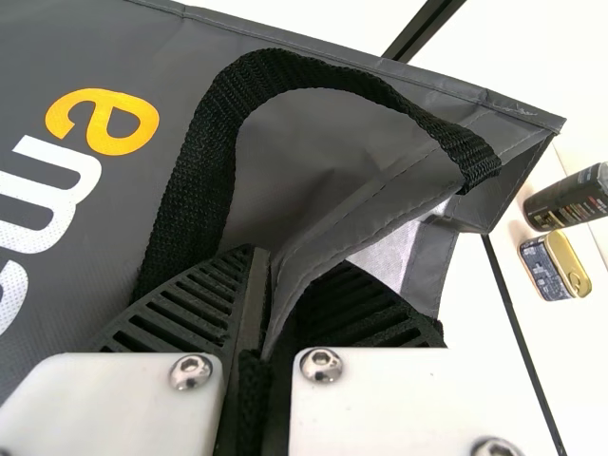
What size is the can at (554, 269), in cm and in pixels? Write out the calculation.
Actual size ≈ 9.3 cm
Opposite edges: (537, 237), (570, 297)
Size in the image = √((570 − 537)² + (297 − 237)²) = 68 px
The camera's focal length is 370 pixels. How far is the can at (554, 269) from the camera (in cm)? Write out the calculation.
Depth = focal length × actual size / size in the image = 370 × 9.3 / 68 = 50.6 cm
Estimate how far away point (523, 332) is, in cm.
49.8
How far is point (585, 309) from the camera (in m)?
0.578
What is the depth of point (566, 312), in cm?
55.6
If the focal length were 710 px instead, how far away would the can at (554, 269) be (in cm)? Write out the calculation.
Depth = focal length × actual size / size in the image = 710 × 9.3 / 68 = 97.1 cm
